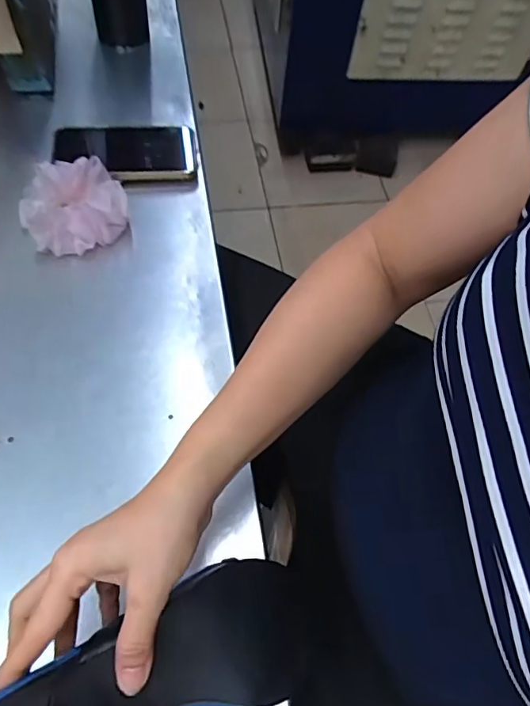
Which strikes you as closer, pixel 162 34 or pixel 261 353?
pixel 261 353

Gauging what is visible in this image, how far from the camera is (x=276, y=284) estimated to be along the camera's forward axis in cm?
64.7

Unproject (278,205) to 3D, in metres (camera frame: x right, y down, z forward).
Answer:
(0.043, -0.465, 1.644)

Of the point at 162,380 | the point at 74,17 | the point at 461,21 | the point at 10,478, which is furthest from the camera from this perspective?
the point at 461,21

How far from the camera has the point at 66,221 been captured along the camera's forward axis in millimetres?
547

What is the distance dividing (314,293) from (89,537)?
210 millimetres

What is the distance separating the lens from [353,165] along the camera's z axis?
174.3 centimetres

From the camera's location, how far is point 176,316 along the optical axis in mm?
550

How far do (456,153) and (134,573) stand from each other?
31.5 centimetres

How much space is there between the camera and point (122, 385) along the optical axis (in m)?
0.513

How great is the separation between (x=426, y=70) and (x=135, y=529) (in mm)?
1742

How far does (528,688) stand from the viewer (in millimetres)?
231

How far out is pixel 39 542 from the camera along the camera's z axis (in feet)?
1.409

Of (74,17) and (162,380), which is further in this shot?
(74,17)

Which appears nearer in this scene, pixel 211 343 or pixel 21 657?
pixel 21 657

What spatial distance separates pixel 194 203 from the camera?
0.623 m

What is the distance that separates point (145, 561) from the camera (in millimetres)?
289

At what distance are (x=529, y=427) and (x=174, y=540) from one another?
199mm

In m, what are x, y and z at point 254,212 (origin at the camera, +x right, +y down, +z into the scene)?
(-0.033, -0.453, 1.686)

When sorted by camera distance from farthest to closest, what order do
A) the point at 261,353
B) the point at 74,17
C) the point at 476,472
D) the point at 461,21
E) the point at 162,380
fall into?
the point at 461,21
the point at 74,17
the point at 162,380
the point at 261,353
the point at 476,472

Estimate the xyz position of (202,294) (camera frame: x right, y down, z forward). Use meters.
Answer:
(-0.067, -0.063, 0.560)

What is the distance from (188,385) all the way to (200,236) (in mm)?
187

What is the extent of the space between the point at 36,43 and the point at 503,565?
698 mm
